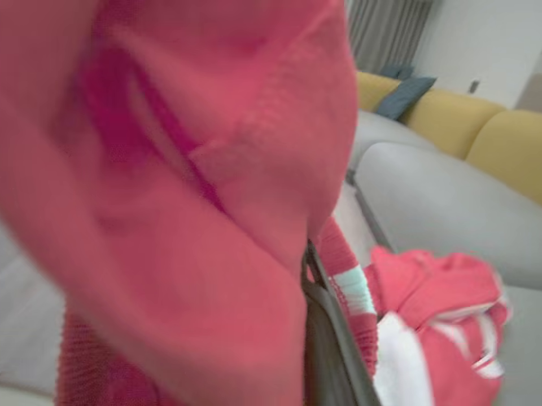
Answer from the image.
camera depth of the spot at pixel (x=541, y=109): 1.58 m.
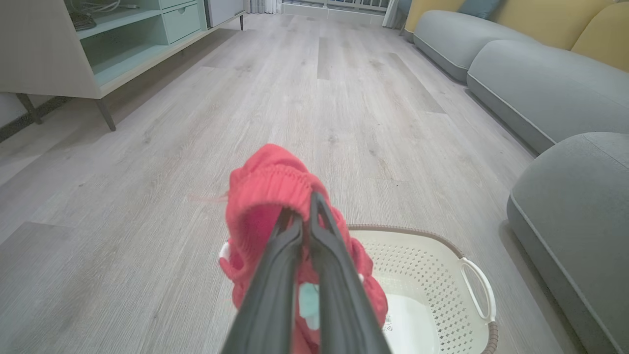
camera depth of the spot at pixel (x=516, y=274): 0.61 m.
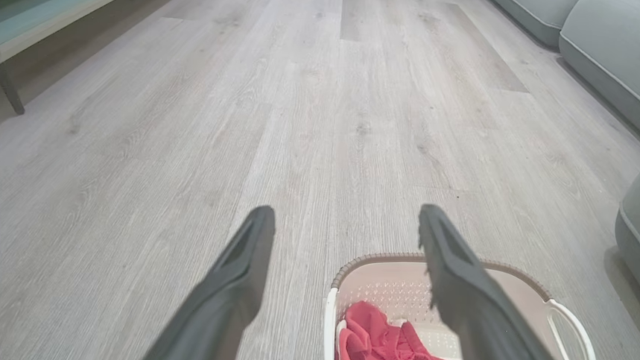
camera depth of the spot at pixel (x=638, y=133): 1.14 m.
